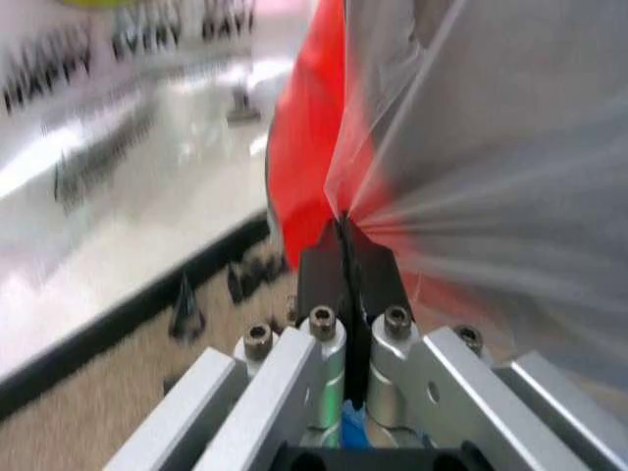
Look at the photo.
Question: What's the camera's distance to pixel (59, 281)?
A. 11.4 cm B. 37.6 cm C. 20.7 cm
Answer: B.

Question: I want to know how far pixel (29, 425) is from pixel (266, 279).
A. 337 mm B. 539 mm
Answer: A.

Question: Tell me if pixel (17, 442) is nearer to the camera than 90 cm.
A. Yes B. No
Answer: A.

